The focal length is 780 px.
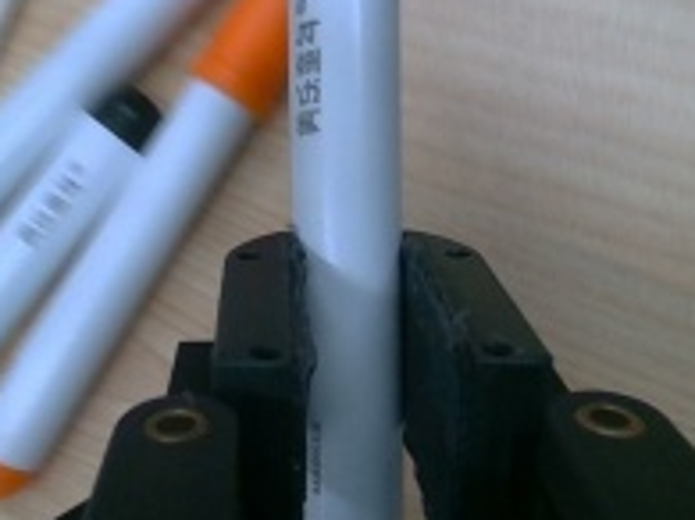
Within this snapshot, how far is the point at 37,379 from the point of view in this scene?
0.140 metres

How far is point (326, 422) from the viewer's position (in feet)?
0.307

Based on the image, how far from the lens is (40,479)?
0.501 ft

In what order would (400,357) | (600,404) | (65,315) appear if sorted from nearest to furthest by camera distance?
(600,404) < (400,357) < (65,315)

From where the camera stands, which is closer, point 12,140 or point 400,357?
point 400,357

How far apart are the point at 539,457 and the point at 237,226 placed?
9.5 cm

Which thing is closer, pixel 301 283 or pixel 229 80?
pixel 301 283

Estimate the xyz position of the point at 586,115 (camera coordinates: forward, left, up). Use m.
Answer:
(0.154, -0.046, 0.028)

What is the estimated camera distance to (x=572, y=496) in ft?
0.214

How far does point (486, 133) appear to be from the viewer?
15.5cm

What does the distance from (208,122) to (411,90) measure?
42mm

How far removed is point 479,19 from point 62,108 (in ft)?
0.278

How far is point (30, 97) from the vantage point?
0.146 meters

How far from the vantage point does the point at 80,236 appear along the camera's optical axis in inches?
5.69

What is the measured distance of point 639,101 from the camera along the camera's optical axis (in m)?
0.154

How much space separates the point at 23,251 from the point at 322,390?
3.08 inches

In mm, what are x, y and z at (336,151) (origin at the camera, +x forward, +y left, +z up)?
(90, 1, 13)

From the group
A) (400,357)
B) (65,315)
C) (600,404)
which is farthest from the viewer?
(65,315)

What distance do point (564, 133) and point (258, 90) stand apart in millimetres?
60

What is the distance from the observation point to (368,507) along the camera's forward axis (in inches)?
3.69

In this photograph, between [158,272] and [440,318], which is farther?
[158,272]

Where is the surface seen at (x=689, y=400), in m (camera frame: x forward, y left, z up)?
(0.148, -0.062, -0.026)

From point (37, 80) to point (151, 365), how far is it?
61 millimetres
